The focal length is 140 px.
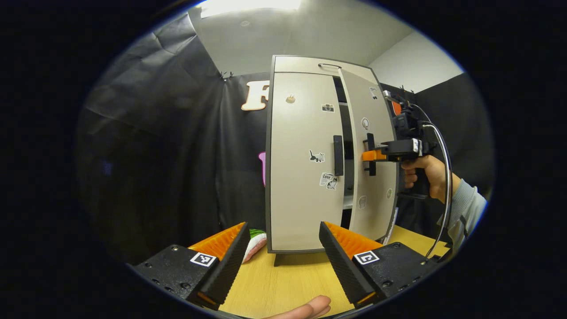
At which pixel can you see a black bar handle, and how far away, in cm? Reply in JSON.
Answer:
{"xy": [338, 155], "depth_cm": 40.9}

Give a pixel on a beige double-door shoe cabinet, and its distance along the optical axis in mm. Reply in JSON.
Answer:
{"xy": [301, 133], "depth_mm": 449}

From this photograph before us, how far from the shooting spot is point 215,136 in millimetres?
873

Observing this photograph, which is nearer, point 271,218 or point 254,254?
point 271,218

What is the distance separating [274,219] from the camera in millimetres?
434

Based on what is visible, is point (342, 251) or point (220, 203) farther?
point (220, 203)

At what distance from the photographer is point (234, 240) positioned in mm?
98

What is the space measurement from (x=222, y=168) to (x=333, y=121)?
75.5cm

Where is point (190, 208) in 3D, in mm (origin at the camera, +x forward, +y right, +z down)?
(570, -470, 274)

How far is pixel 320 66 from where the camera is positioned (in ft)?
1.587

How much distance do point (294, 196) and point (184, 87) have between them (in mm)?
724

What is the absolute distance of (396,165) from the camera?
419 millimetres

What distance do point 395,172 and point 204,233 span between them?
3.370ft

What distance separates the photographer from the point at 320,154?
44.3cm

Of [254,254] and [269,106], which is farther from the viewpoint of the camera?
[254,254]

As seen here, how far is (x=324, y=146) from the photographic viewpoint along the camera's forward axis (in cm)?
44.5

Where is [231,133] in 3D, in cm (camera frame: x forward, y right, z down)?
(90.0, -34.9, -21.3)

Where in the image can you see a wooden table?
(288, 283)

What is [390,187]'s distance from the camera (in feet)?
1.311

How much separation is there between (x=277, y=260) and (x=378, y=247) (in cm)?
66.7

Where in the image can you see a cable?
(448, 177)
